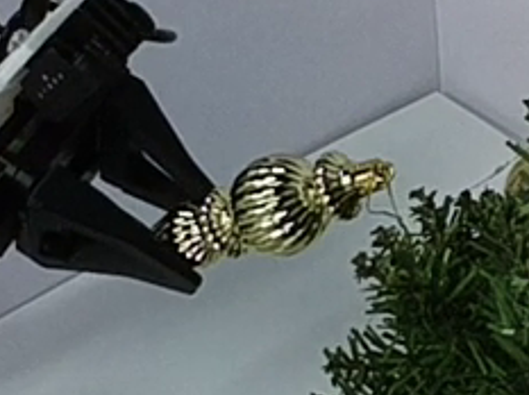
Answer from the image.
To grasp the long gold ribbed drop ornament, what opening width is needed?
3.9 centimeters
